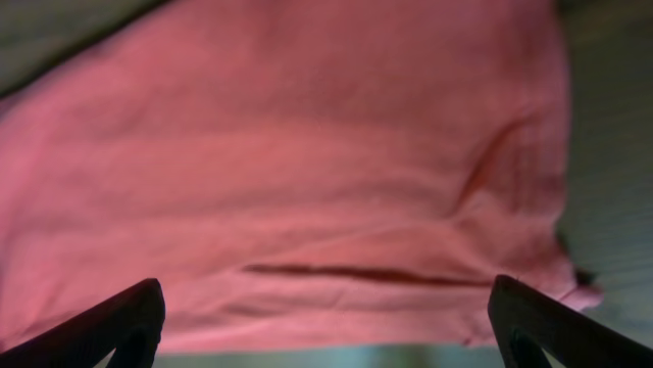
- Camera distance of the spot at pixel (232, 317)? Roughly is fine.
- 26 centimeters
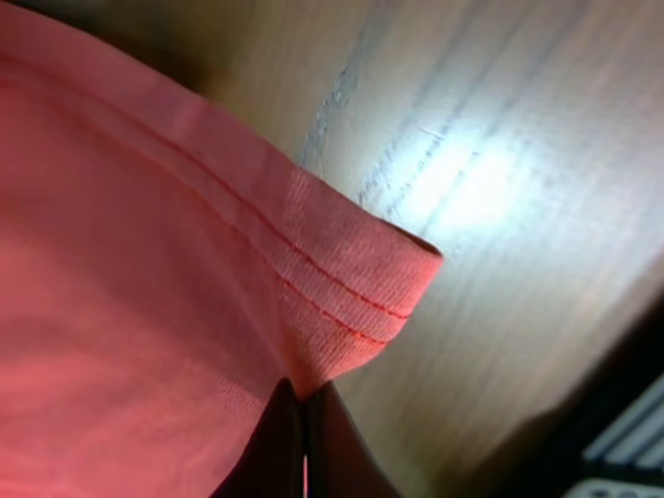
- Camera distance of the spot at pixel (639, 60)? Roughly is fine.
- 14 centimeters
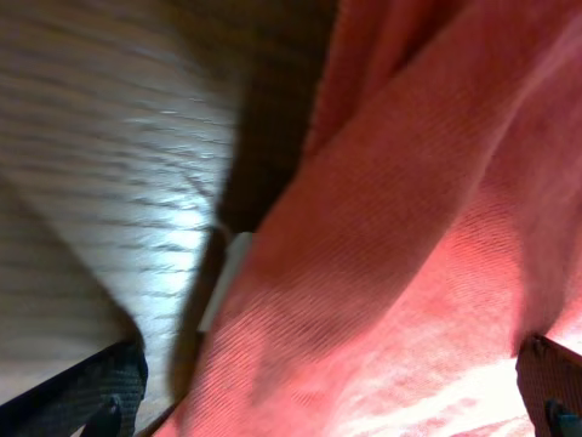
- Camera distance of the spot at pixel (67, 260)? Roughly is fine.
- 8 centimeters
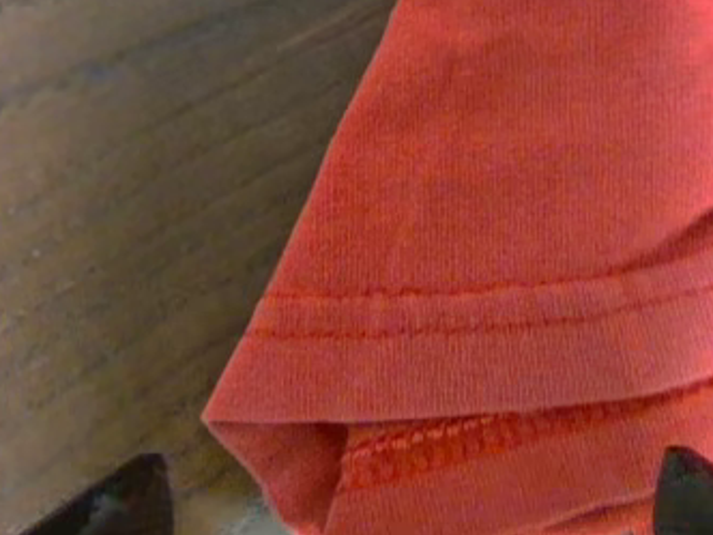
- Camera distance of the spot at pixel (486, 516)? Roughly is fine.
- 10 centimeters
